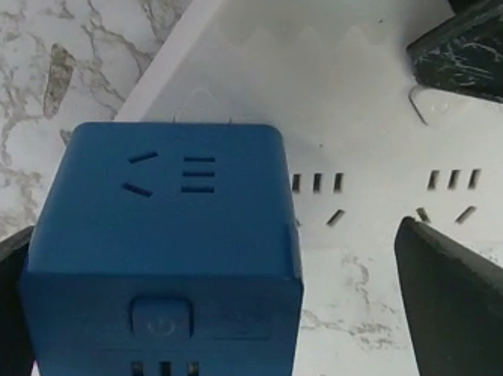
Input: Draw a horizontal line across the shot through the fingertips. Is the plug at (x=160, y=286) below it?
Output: Yes.
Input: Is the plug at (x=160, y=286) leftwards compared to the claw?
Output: yes
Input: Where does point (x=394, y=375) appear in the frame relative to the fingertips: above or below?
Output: In the frame, point (x=394, y=375) is below the fingertips.
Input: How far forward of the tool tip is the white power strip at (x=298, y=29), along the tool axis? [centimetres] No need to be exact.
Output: Roughly 4 cm.
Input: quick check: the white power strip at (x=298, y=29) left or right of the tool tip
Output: Easy: right.
